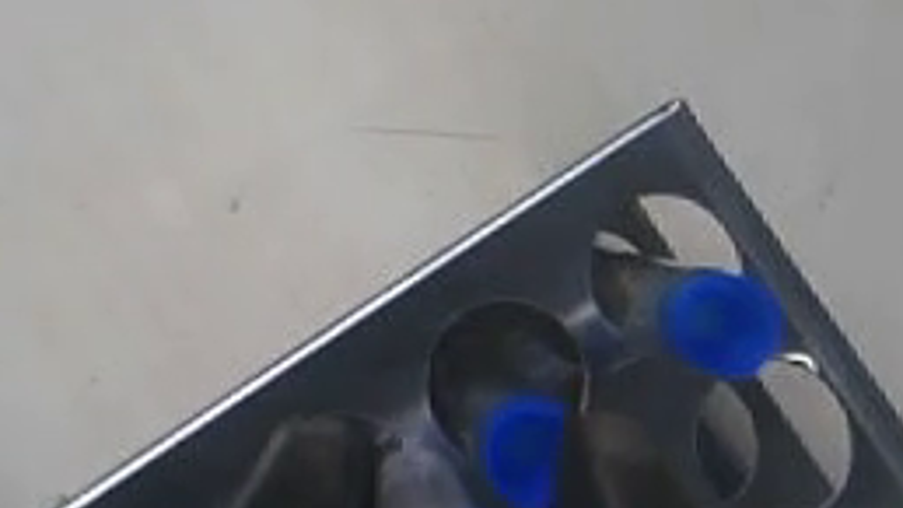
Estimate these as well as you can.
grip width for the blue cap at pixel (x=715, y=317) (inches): 0.5
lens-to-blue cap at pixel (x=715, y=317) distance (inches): 7.4
